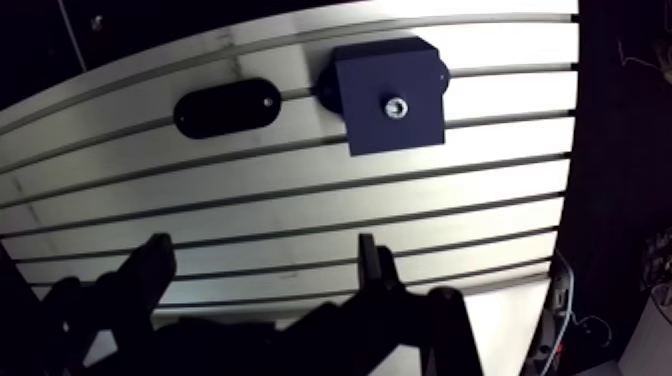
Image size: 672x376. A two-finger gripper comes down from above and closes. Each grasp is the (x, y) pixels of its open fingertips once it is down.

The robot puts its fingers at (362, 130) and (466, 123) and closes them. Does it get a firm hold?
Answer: No

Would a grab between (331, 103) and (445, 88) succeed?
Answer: Yes

